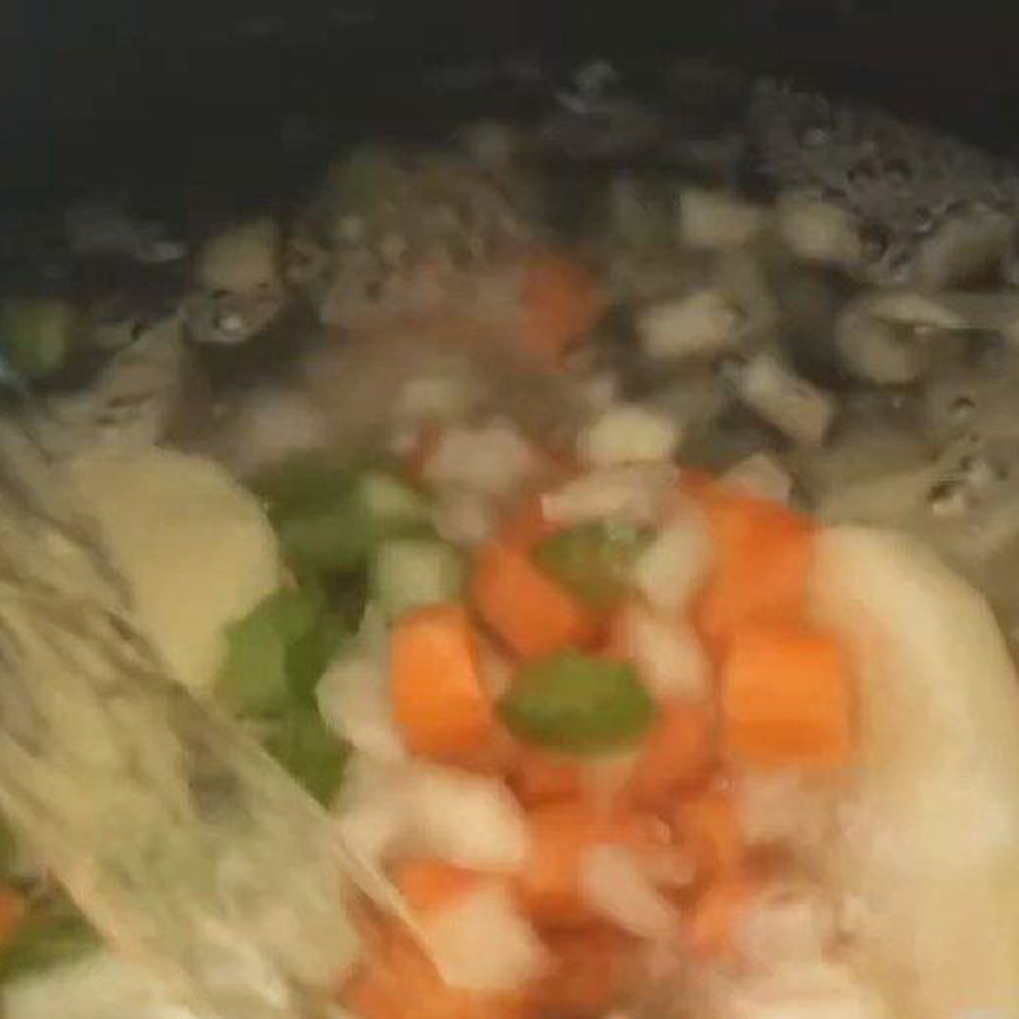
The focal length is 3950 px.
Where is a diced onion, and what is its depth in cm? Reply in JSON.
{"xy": [628, 436], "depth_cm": 51.6}
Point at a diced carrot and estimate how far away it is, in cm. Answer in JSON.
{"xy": [428, 1012], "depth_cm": 45.6}
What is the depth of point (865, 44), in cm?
52.4
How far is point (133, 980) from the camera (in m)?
0.466
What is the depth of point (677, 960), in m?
0.468
